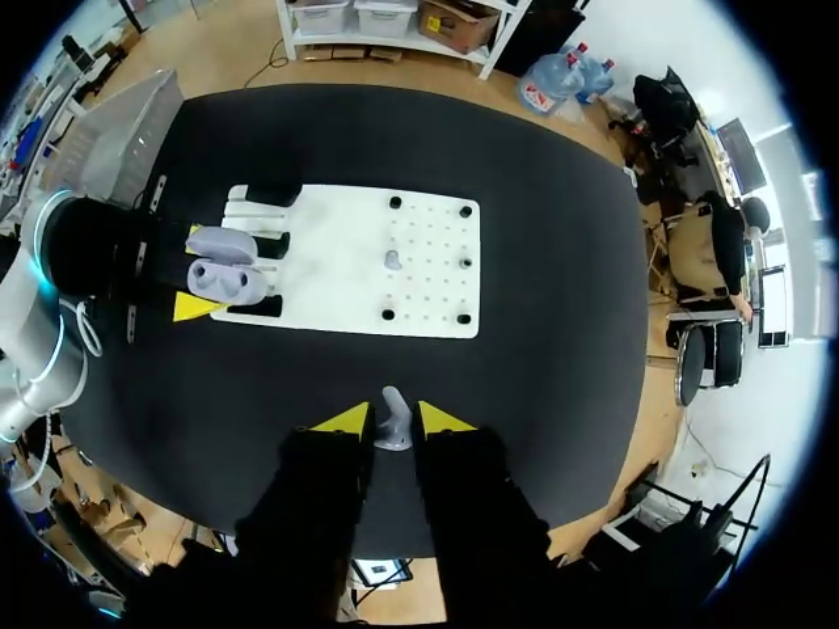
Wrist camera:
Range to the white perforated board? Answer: The camera sees the white perforated board at a depth of 280 millimeters.
